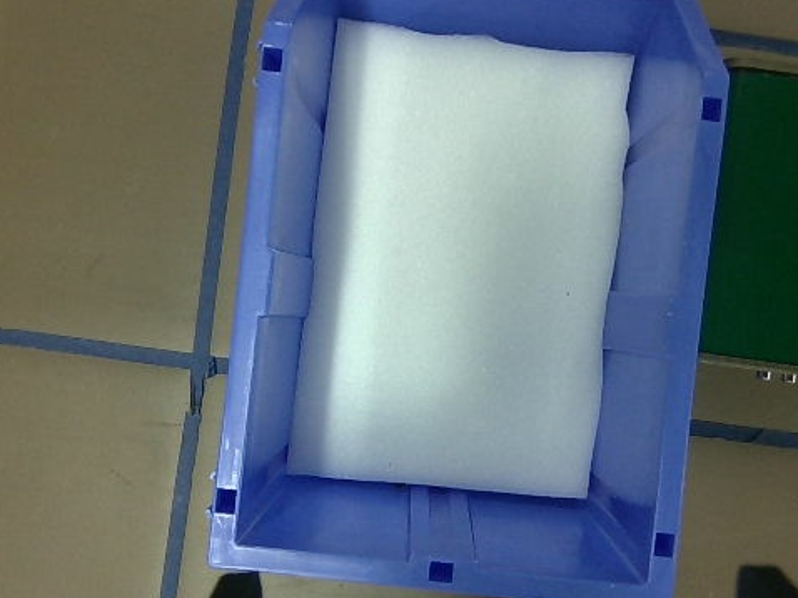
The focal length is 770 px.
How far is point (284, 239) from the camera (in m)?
0.36
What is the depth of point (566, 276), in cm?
43.0
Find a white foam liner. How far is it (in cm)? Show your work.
Location: (464, 259)
Opposite edges: (438, 485), (488, 38)
Size in the image = √((488 - 438)² + (485 - 38)²) = 450 px
Physical size ≈ 24.9 cm
Distance from the camera = focal length × physical size / size in the image = 770 × 24.9 / 450 = 42.6 cm
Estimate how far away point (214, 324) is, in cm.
46.2
